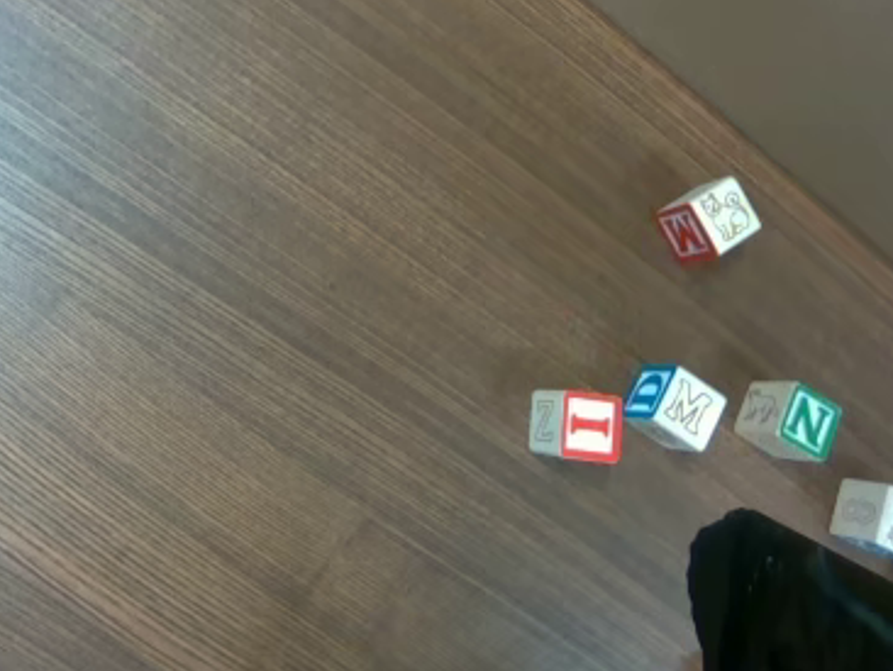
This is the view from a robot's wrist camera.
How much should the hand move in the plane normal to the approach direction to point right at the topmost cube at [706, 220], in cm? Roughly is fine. right: 18, then down: 7
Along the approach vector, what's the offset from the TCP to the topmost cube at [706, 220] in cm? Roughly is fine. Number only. 29
